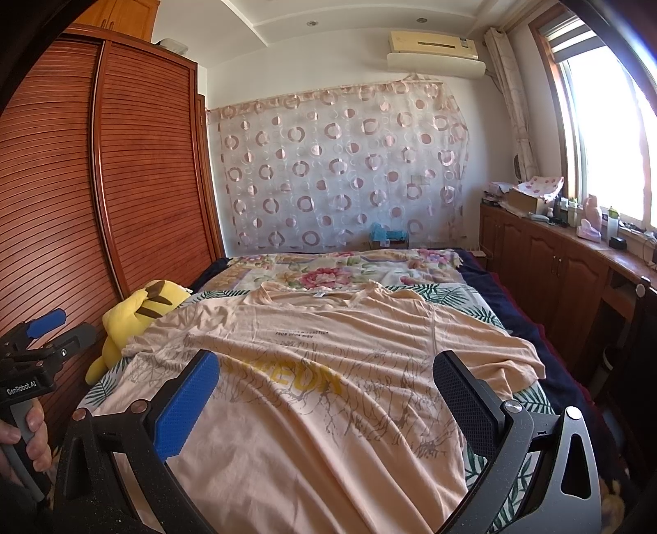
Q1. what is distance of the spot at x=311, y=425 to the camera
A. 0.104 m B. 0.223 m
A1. B. 0.223 m

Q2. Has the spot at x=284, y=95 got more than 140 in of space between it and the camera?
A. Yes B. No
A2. B. No

